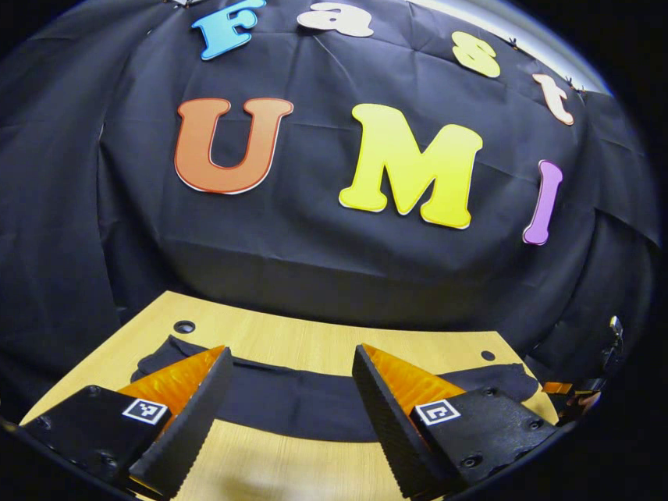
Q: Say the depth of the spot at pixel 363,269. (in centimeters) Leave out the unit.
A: 62.8
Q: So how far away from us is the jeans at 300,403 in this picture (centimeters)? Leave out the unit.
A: 35.2
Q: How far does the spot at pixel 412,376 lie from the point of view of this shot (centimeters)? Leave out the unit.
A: 10.3
